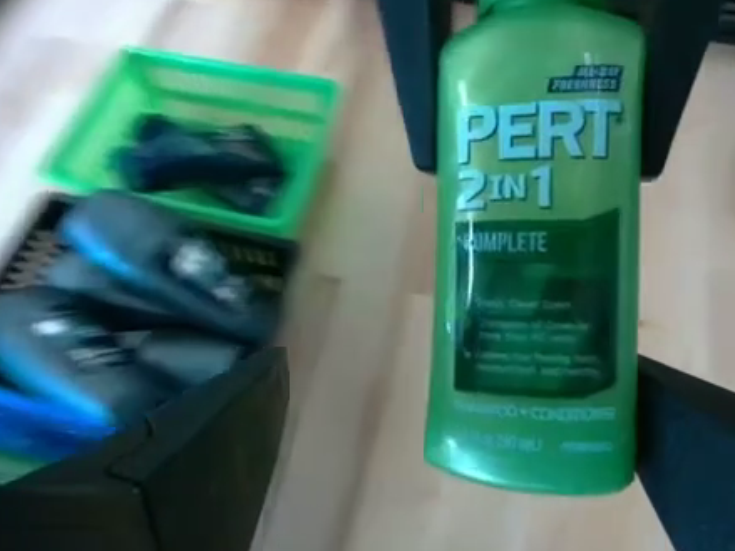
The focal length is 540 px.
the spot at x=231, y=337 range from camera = 28.4 cm
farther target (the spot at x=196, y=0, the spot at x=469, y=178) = The spot at x=196, y=0
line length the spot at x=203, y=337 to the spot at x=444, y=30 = 22.4 cm
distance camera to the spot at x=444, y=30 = 9.6 cm
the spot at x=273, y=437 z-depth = 10.0 cm
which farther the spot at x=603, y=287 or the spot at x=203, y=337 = The spot at x=203, y=337
